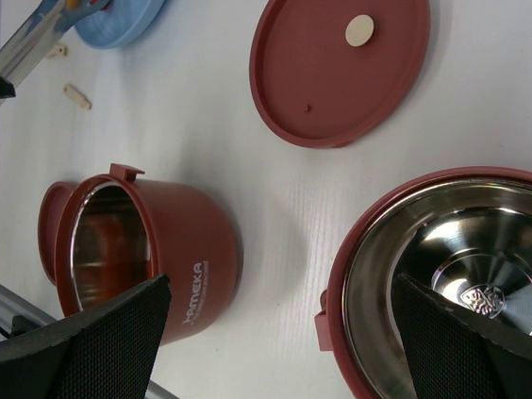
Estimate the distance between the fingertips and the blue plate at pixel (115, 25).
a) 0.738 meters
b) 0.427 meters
b)

